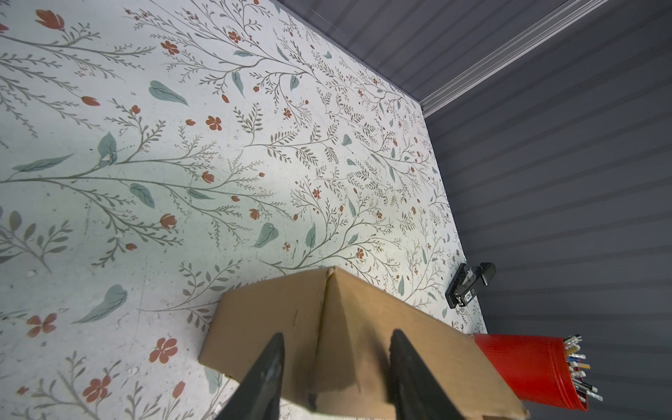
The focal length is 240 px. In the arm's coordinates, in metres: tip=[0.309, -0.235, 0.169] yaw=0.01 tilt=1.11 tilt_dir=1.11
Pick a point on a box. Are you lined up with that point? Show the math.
Box: at (337, 318)
Where the gripper would land if it went straight down: (335, 343)
Offset right in the image ≈ -0.009 m
Offset up in the image ≈ 0.007 m
Image right, in the arm's axes = (cos(yaw), sin(yaw)) = (cos(0.01), sin(0.01)) = (1.000, 0.010)
Image up, in the arm's axes = (-sin(yaw), cos(yaw)) = (-0.010, 1.000)
Move = offset right × image right + offset up × image up = -0.009 × (1.000, 0.010) + 0.007 × (-0.010, 1.000) = (-0.009, 0.007) m
New position = tip + move = (0.309, -0.235) + (-0.009, 0.007) = (0.300, -0.228) m
Distance to move = √((-0.009)² + 0.007²) = 0.011 m
Lined up (within 0.02 m)? 0.011 < 0.02, so yes
